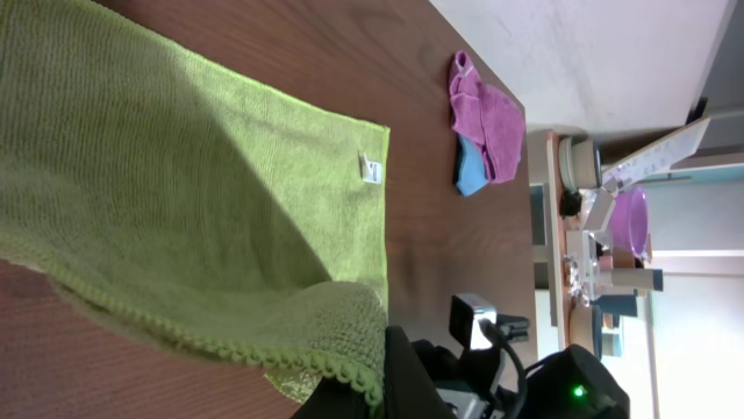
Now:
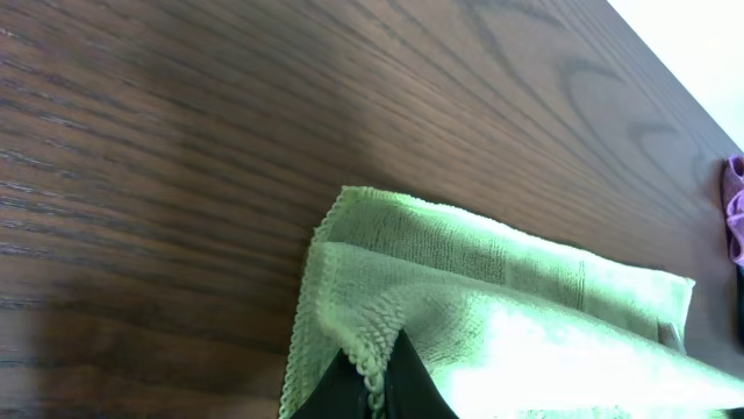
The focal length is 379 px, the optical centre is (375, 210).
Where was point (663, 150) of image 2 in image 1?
[389, 36]
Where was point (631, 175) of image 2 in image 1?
[352, 49]
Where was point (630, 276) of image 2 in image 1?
[339, 121]
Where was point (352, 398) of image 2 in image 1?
on the gripper
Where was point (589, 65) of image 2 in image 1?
out of view
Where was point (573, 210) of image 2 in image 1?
[282, 65]
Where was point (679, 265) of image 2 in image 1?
[399, 126]
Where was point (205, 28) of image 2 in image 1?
out of view
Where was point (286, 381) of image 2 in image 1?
out of view
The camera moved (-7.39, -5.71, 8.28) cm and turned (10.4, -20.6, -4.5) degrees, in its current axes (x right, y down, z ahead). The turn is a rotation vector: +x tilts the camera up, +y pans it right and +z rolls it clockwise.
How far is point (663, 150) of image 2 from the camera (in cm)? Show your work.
Same point in image 1: (389, 36)
Lens distortion: small
Corrected for the turn = (389, 36) rotated by (-10.4, 20.6, 4.5) degrees = (540, 110)
Parallax in x = 540 - 663 = -123 px
Pixels from centre = 540 - 375 = 165 px
Depth = (focal length * move right - pixels from centre * move ahead) / parallax = (379 * (-7.39) - 165 * 8.28) / (-123) = (-2800.81 - 1366.2) / (-123) = -4167.01 / (-123) = 33.9 cm
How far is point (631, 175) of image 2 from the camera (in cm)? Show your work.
Same point in image 1: (352, 49)
Lens distortion: small
Corrected for the turn = (352, 49) rotated by (-10.4, 20.6, 4.5) degrees = (499, 124)
Parallax in x = 499 - 631 = -132 px
Pixels from centre = 499 - 375 = 124 px
Depth = (focal length * move right - pixels from centre * move ahead) / parallax = (379 * (-7.39) - 124 * 8.28) / (-132) = (-2800.81 - 1026.72) / (-132) = -3827.53 / (-132) = 29.0 cm
